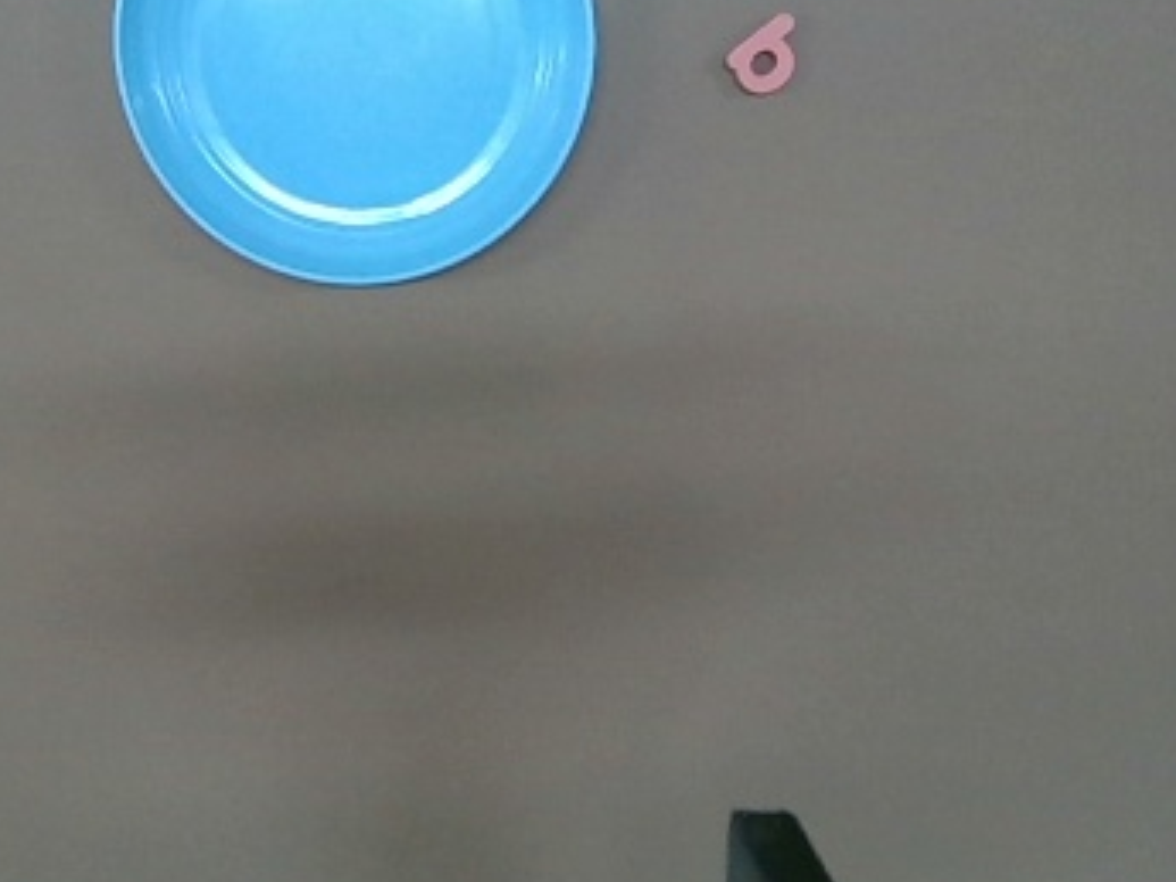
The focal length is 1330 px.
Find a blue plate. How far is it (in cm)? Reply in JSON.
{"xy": [352, 18], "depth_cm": 55.8}
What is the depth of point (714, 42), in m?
0.564
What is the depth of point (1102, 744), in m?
0.636
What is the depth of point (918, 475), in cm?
60.6
